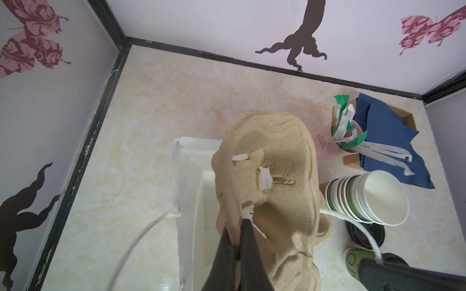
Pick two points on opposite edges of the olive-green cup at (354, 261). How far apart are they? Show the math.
Physical size ≈ 6.5 cm
Edge pixels: (348, 271), (363, 249)
Apparent size = √((363 − 348)² + (271 − 249)²) = 27 px
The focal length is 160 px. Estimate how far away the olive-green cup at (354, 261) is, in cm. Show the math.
Distance = focal length × physical size / apparent size = 160 × 6.5 / 27 = 38.5 cm
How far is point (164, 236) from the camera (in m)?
0.391
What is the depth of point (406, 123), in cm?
55.5
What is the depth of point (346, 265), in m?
0.412
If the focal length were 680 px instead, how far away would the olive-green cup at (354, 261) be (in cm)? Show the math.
Distance = focal length × physical size / apparent size = 680 × 6.5 / 27 = 163.7 cm
